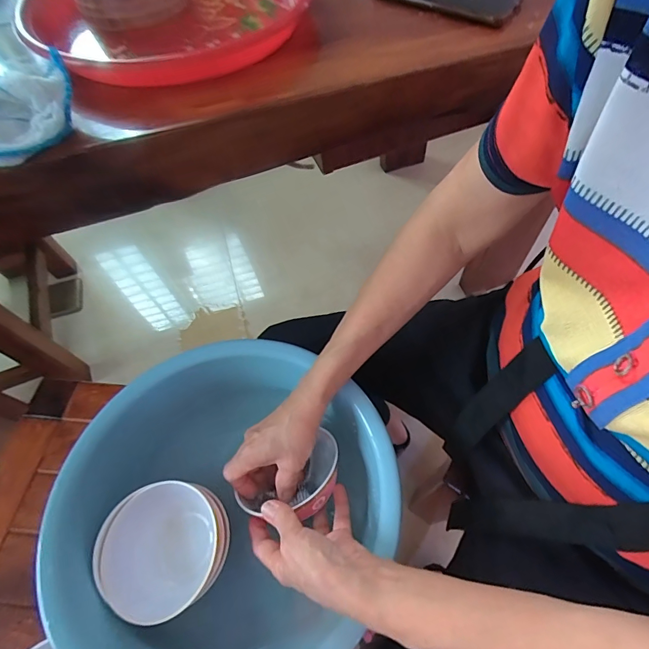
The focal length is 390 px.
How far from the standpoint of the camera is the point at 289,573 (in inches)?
12.77

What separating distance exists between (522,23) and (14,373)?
3.823ft

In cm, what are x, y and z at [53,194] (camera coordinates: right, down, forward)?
(-23.4, -11.4, 36.7)

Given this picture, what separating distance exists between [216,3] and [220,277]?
1.06 m

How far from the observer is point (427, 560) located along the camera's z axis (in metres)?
0.78

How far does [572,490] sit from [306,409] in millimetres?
237

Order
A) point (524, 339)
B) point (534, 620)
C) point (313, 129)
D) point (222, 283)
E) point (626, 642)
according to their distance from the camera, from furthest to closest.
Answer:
1. point (222, 283)
2. point (313, 129)
3. point (524, 339)
4. point (534, 620)
5. point (626, 642)

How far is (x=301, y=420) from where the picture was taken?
1.247 ft

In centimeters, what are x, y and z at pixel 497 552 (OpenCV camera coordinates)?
(17.1, 22.4, 37.2)

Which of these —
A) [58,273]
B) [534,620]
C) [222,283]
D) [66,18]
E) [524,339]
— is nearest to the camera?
[534,620]

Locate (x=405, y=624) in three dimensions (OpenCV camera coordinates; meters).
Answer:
(0.057, 0.205, 0.264)

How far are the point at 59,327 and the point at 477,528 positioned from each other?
3.997 ft

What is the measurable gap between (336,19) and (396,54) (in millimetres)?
81

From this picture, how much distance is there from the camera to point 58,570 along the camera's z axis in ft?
1.21

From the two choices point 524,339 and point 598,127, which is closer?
point 598,127

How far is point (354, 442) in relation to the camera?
0.43 metres

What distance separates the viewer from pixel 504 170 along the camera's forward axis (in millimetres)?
278

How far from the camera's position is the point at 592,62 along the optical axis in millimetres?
205

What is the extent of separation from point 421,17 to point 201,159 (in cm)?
29.7

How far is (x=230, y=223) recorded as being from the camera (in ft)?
3.97

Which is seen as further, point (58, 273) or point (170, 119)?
point (58, 273)

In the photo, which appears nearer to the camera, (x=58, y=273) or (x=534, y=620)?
(x=534, y=620)

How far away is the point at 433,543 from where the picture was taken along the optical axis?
77.5 cm
